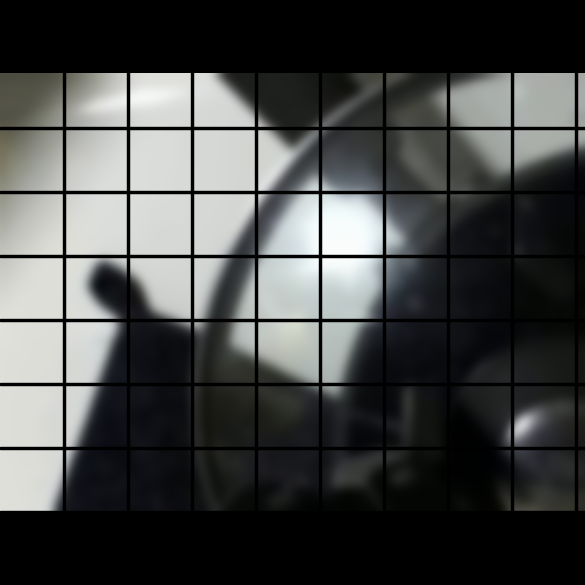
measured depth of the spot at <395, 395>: 8.1 inches.
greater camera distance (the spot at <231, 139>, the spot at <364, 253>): The spot at <231, 139>.
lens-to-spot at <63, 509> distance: 15.0 inches.
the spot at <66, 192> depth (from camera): 14.4 inches.
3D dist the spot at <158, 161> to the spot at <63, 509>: 6.6 inches.
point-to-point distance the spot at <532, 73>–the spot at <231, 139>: 6.9 inches.
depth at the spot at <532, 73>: 7.8 inches.
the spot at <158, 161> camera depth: 14.0 inches.
